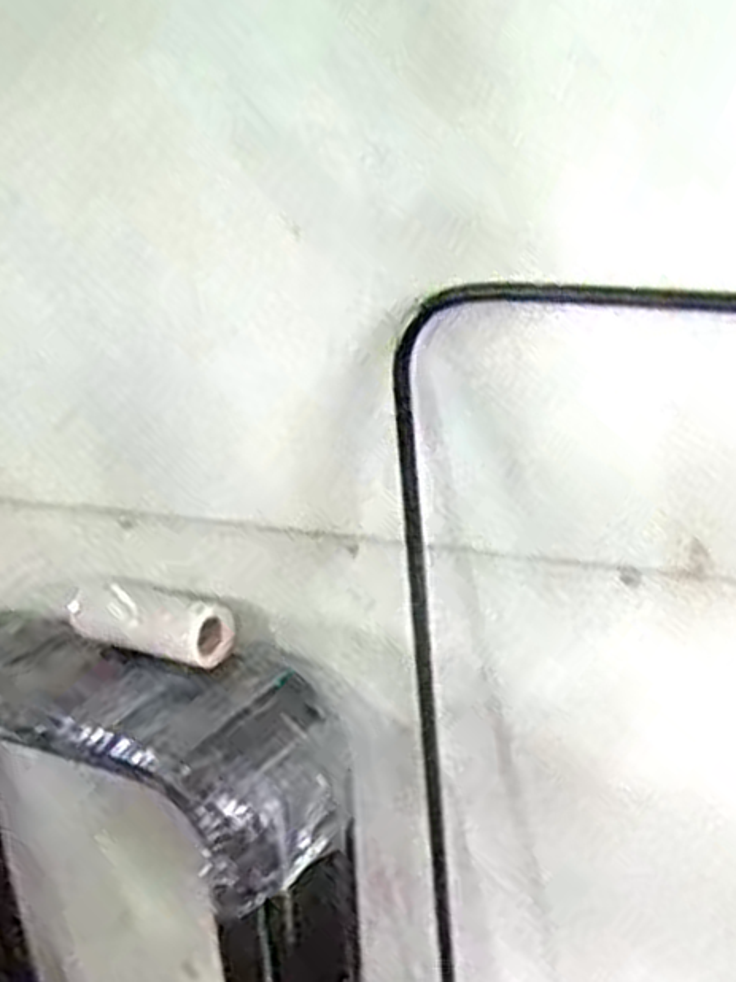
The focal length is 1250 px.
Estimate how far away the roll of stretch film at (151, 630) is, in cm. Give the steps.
Endpoints: (67, 603), (235, 641)
True size ≈ 11.4 cm
Size in pixels = sqrt((235 - 67)^2 + (641 - 603)^2) = 172 px
Depth = focal length * true size / size in pixels = 1250 * 11.4 / 172 = 82.8 cm
